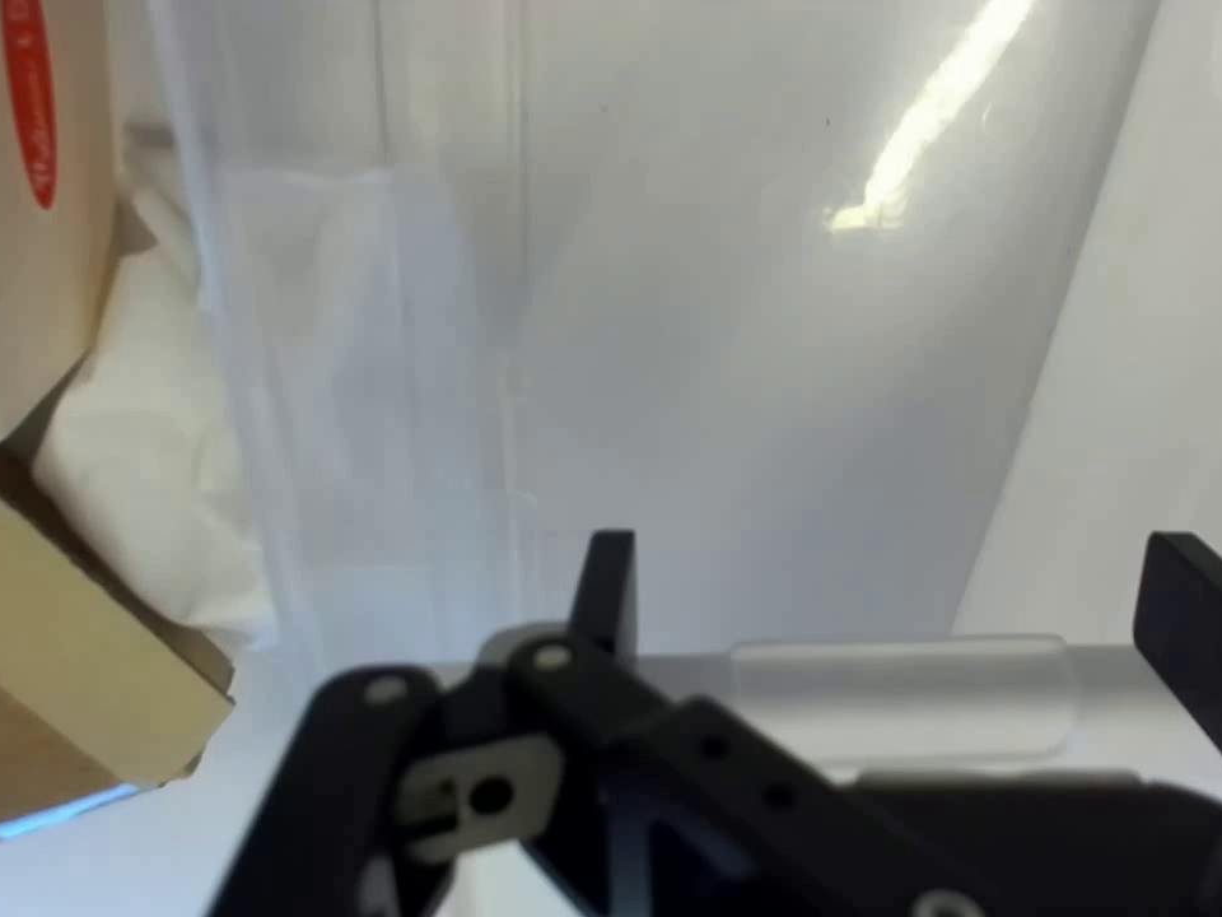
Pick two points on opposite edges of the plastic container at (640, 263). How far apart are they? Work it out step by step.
Real size ≈ 21.3 cm
Opposite edges: (218, 334), (1049, 334)
Apparent size = 1049 − 218 = 831 px
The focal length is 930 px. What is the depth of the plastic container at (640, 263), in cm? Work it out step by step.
Distance = focal length × real size ÷ apparent size = 930 × 21.3 ÷ 831 = 23.8 cm
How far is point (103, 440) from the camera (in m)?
0.223
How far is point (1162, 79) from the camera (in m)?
0.221
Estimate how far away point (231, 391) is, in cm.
22.7
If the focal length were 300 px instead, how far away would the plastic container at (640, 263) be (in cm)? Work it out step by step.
Distance = focal length × real size ÷ apparent size = 300 × 21.3 ÷ 831 = 7.7 cm
